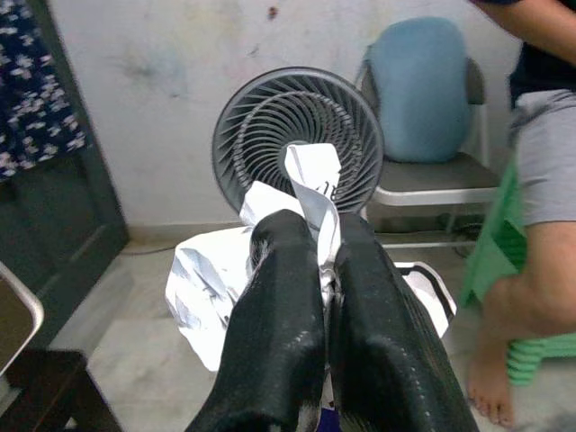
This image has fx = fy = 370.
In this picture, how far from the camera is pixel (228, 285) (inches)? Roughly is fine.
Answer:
About 4 inches.
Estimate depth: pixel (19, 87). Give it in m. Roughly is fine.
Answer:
About 1.01 metres.
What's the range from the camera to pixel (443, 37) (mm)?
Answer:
About 1097 millimetres.
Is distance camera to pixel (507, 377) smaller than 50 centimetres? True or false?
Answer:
False.
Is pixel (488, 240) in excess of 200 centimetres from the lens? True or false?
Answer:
False.
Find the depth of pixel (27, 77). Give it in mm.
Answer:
About 1023 millimetres.
